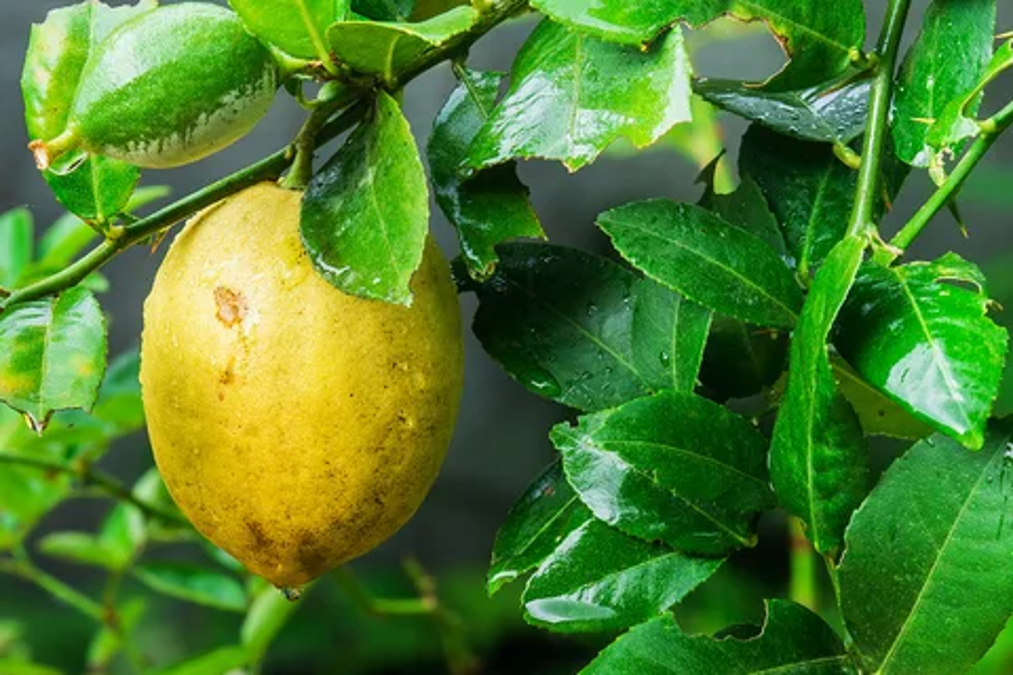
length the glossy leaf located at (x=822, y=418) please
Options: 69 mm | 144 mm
69 mm
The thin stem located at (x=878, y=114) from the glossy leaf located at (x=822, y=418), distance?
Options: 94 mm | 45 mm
94 mm
